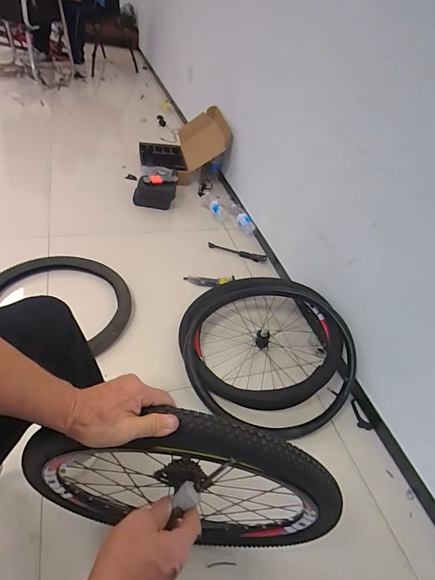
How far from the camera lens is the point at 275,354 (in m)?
1.121

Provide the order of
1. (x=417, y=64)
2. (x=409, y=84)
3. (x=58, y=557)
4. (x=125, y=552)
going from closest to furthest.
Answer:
(x=125, y=552) < (x=417, y=64) < (x=409, y=84) < (x=58, y=557)

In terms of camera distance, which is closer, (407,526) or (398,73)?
(398,73)

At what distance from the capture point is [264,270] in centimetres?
133.4

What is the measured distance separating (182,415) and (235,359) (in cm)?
67.8

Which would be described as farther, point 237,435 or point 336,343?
point 336,343

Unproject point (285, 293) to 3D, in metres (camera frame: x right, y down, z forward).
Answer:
(0.228, 0.012, 1.124)

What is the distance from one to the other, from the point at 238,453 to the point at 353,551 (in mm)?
594

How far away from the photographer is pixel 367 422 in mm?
999

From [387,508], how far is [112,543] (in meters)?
0.842

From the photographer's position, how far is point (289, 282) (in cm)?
123.1

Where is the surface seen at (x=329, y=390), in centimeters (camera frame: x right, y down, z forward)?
(33.5, 30.2, 101.0)

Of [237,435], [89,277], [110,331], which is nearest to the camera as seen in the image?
[237,435]

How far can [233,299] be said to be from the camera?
116.4cm

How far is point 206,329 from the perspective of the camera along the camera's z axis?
1.145 m

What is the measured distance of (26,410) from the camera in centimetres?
34.9

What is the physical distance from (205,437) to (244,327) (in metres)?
0.747

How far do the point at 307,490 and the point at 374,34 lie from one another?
640 mm

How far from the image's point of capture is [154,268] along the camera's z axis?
4.520 feet

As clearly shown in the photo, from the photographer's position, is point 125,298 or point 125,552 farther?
point 125,298

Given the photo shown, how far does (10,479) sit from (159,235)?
1.039m

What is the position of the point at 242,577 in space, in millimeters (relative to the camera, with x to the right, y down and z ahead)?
(53, 604, 708)

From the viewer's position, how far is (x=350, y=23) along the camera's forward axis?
46.1cm
